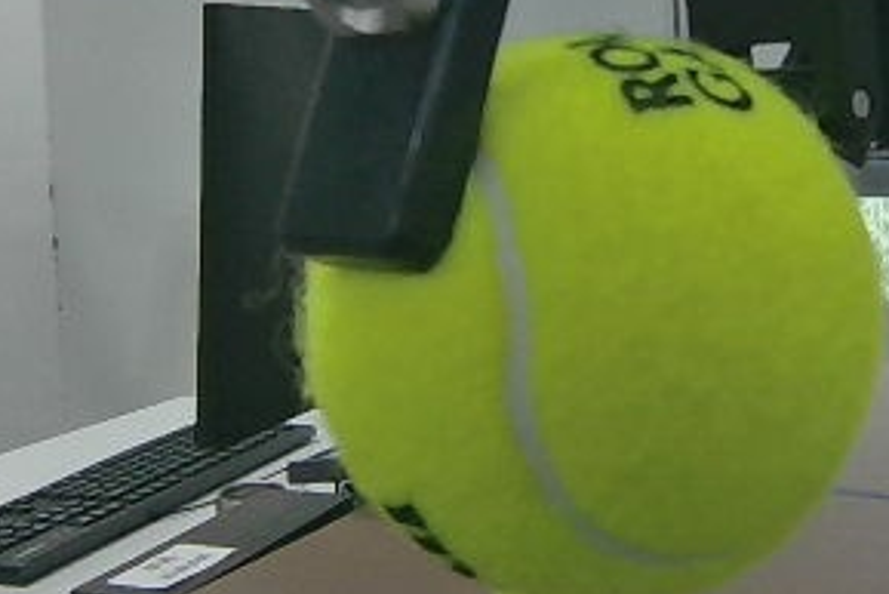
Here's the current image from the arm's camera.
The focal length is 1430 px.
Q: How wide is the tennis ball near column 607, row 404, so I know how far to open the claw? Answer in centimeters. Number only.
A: 6.7
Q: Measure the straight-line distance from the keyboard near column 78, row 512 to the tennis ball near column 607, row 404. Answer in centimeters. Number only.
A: 123.0
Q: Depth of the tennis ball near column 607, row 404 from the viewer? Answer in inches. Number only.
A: 6.0
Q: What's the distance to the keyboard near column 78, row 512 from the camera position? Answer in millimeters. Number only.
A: 1256
